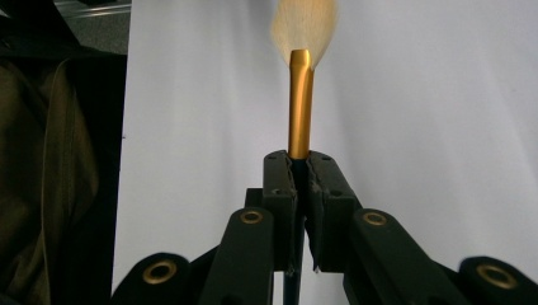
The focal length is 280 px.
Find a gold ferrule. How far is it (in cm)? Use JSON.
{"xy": [301, 108], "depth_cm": 9.2}
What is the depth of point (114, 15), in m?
1.151
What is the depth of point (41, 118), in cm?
30.9
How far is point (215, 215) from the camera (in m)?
0.190
